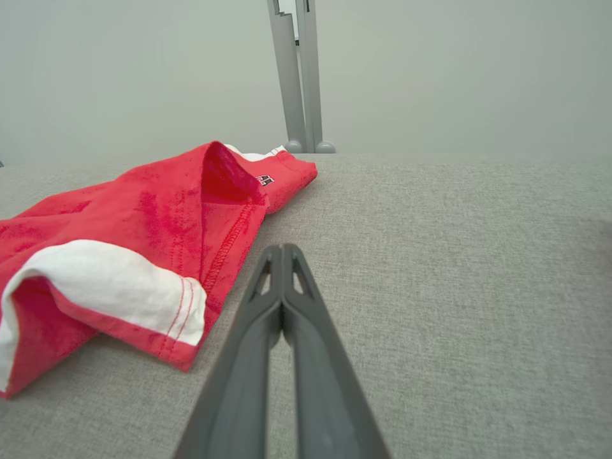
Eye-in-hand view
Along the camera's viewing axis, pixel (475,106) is 55.0 cm out.
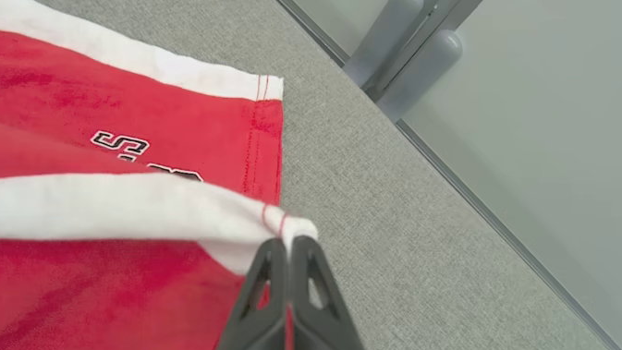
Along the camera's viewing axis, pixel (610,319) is 61.8 cm out.
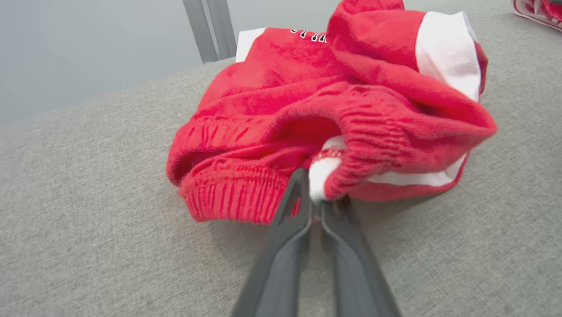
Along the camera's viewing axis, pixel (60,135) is 27.0 cm out.
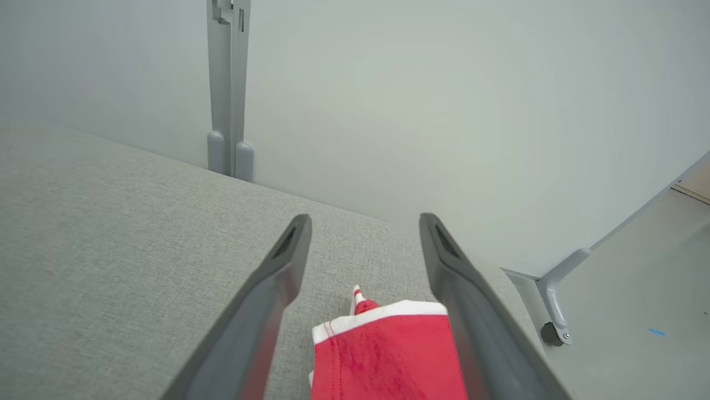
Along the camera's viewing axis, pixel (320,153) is 61.3 cm out.
